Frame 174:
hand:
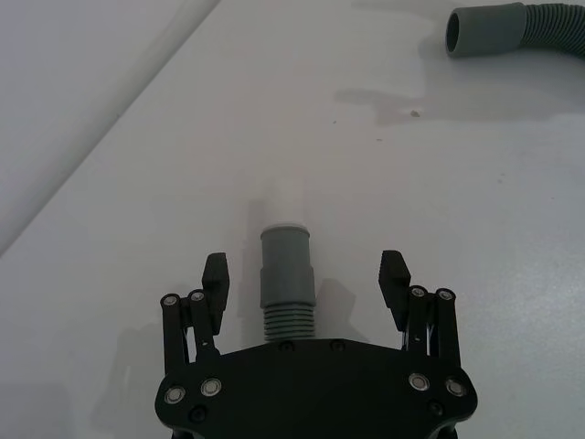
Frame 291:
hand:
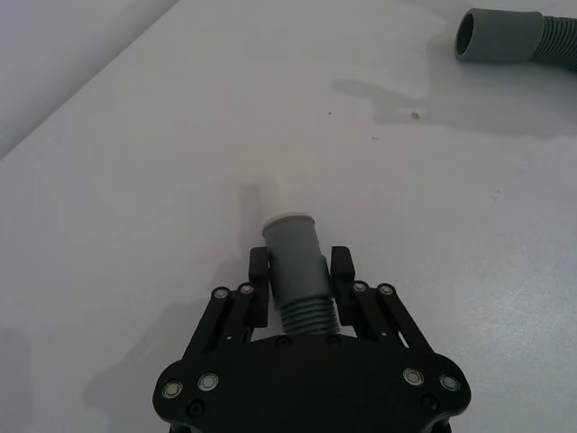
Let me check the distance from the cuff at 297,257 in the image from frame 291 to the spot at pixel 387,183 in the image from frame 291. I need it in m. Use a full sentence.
From the cuff at 297,257 in the image from frame 291 to the spot at pixel 387,183 in the image from frame 291 it is 0.072 m.
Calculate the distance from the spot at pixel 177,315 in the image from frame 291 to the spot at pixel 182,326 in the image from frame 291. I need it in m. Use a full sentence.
The Euclidean distance from the spot at pixel 177,315 in the image from frame 291 to the spot at pixel 182,326 in the image from frame 291 measures 0.006 m.
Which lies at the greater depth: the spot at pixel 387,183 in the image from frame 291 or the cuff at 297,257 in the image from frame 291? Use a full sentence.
Of the two, the spot at pixel 387,183 in the image from frame 291 and the cuff at 297,257 in the image from frame 291, the farther is the spot at pixel 387,183 in the image from frame 291.
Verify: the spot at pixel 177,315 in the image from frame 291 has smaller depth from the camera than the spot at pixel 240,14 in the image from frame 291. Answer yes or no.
yes
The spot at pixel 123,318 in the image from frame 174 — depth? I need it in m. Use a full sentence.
The camera is separated from the spot at pixel 123,318 in the image from frame 174 by 0.180 m.
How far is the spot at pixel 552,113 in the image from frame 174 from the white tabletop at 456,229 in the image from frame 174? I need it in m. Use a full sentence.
The 3D distance between the spot at pixel 552,113 in the image from frame 174 and the white tabletop at 456,229 in the image from frame 174 comes to 0.111 m.
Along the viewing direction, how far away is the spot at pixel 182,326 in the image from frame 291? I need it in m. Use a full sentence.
The estimated depth of the spot at pixel 182,326 in the image from frame 291 from the camera is 0.163 m.
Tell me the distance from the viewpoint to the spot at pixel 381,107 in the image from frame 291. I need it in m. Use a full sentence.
The camera is separated from the spot at pixel 381,107 in the image from frame 291 by 0.212 m.
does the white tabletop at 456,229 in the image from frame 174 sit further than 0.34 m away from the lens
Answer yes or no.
no
